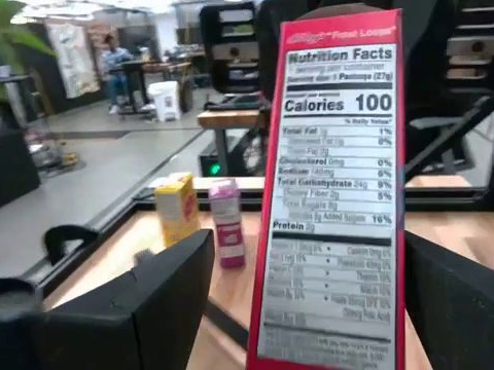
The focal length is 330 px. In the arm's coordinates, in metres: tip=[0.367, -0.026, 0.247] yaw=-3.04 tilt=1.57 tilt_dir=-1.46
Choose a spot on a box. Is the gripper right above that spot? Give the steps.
Box: at (333, 195)
Spot straight below the gripper: (306, 245)
Offset right in the image ≈ 0.009 m
Offset up in the image ≈ -0.005 m (as if seen from straight overhead; perspective puts the point's pixel above the landing spot)
Image right, in the arm's axes = (cos(yaw), sin(yaw)) = (cos(-3.04), sin(-3.04)) = (-0.995, -0.101)
Image up, in the arm's axes = (-sin(yaw), cos(yaw)) = (0.101, -0.995)
Move = offset right · image right + offset up · image up = 0.009 · (-0.995, -0.101) + (-0.005) · (0.101, -0.995) = (-0.009, 0.004) m
Goal = tip + move = (0.367, -0.026) + (-0.009, 0.004) = (0.358, -0.022) m
Length of the move = √((-0.009)² + 0.004²) = 0.010 m
Lined up (within 0.02 m)? 0.010 < 0.02, so yes
